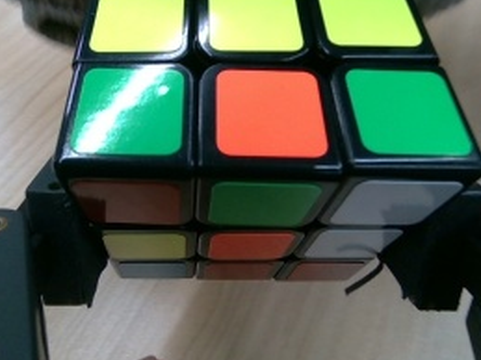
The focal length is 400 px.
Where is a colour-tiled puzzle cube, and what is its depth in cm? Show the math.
Pixel: (268, 141)
Opposite edges: (68, 98), (456, 105)
Span in the image = sqrt((456 - 68)^2 + (105 - 98)^2) = 388 px
Actual span: about 6.3 cm
Depth = focal length * actual span / span in the image = 400 * 6.3 / 388 = 6.5 cm
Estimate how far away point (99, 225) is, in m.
0.08
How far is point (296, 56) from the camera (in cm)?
7.0
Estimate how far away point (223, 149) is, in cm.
6.1
